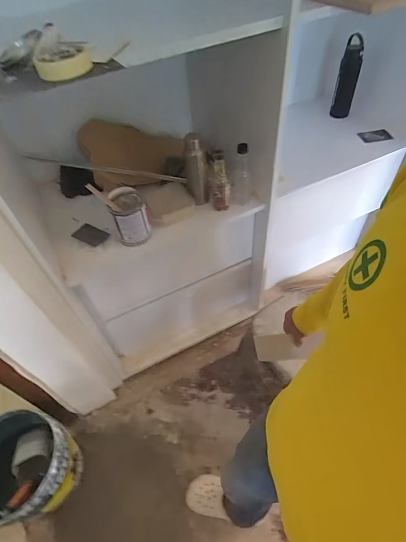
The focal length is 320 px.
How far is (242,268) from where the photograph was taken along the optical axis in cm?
139.3

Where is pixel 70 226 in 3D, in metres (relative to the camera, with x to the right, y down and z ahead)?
(-0.472, -0.158, 1.132)

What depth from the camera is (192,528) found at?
1.10 m

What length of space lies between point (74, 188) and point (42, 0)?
59.4cm

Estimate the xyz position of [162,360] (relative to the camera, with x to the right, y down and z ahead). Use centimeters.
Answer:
(-19.0, 42.1, 150.2)

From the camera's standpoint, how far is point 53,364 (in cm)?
106.6

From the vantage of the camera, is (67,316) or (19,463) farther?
(19,463)

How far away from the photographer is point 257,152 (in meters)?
1.06

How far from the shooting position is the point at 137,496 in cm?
115.3

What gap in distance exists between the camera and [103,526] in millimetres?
1115

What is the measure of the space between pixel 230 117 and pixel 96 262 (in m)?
0.65

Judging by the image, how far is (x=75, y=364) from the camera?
3.768ft

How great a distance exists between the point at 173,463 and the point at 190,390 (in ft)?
0.93

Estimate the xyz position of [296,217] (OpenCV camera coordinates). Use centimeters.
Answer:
(38.3, -22.2, 131.1)

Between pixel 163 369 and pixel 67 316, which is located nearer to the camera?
pixel 67 316

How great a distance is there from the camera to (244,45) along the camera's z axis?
27.29 inches

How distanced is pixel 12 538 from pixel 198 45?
1.60 m

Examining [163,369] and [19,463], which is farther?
[163,369]

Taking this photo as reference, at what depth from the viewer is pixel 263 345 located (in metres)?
0.81

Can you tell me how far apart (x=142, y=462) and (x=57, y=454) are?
0.36 m

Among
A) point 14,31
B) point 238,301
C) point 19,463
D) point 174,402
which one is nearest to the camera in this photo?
point 14,31

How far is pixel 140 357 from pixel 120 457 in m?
0.39

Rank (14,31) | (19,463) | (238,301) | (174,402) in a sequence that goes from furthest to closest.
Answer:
(238,301), (174,402), (19,463), (14,31)
